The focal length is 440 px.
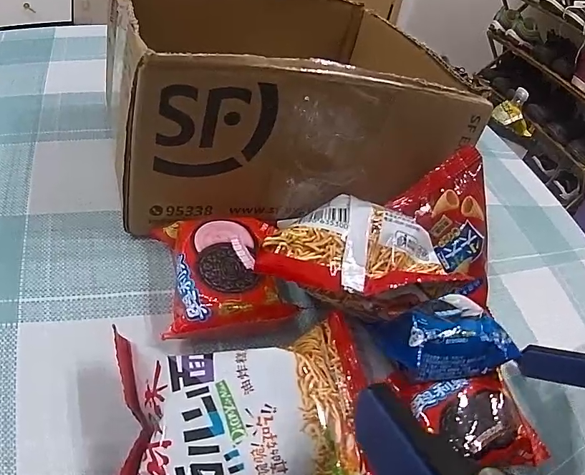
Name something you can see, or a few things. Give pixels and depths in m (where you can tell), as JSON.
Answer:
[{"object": "blue cookie pack", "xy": [442, 341], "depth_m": 0.229}, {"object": "open cardboard box", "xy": [289, 129], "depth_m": 0.257}, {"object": "shoe rack", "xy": [571, 23]}, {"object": "red cookie pack", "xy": [478, 424]}, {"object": "white-and-red noodle snack bag", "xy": [226, 437], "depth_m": 0.162}]

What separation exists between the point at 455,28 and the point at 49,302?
10.666 ft

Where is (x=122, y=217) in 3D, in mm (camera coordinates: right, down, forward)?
(-118, -15, 293)

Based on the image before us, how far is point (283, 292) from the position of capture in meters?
0.270

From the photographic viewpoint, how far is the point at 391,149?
0.974ft

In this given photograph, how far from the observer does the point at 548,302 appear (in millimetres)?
386

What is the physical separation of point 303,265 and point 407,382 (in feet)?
0.300

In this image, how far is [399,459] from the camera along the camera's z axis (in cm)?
9.0

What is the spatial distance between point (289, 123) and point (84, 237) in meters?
0.154

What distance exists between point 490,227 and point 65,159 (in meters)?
0.420

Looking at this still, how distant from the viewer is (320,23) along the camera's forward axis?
0.404m

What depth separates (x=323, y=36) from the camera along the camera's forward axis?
41.5 cm

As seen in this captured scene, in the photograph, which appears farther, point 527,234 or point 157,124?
point 527,234

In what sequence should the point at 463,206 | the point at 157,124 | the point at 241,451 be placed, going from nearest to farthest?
1. the point at 241,451
2. the point at 157,124
3. the point at 463,206

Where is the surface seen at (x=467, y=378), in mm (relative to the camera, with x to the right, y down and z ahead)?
(106, 78, 234)

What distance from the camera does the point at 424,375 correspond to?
23.2cm

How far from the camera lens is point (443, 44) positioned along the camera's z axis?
2.907 m

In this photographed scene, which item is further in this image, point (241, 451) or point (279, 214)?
point (279, 214)
